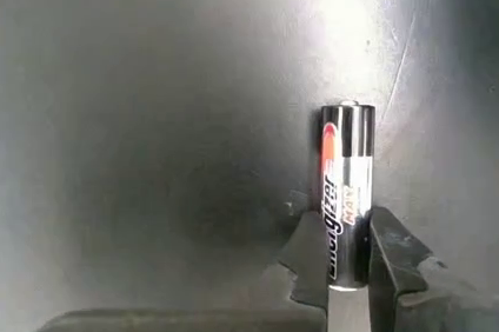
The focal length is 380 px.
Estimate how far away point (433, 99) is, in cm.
11.0
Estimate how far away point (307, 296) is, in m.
0.06
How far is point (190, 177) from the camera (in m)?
0.11
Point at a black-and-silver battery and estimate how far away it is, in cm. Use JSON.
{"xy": [347, 117], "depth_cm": 9.8}
